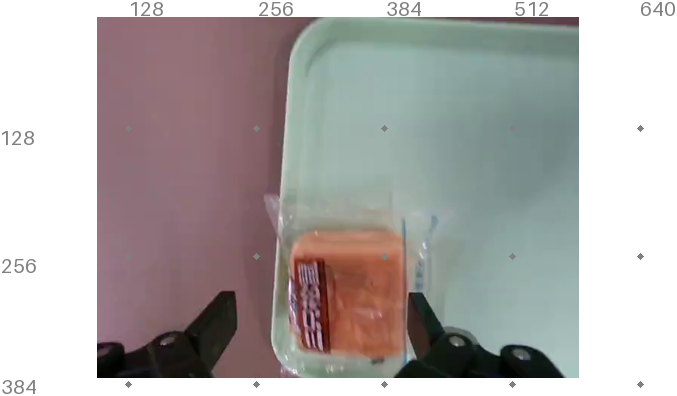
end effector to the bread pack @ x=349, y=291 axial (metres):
0.015
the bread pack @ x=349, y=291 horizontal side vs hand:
right
